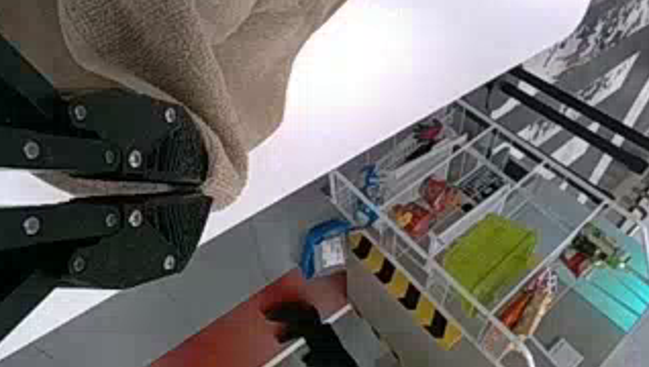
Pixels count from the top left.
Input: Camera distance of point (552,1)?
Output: 661 mm
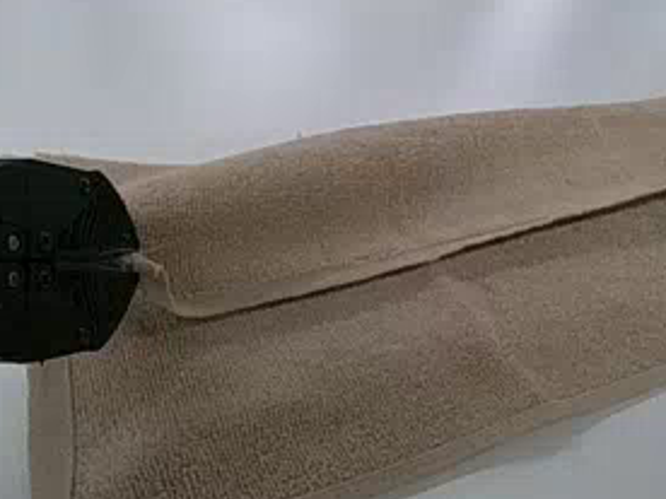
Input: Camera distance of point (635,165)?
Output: 370 mm
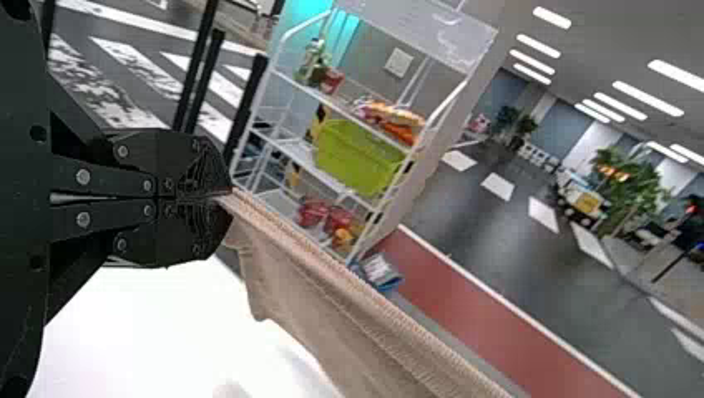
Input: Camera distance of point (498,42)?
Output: 2069 mm
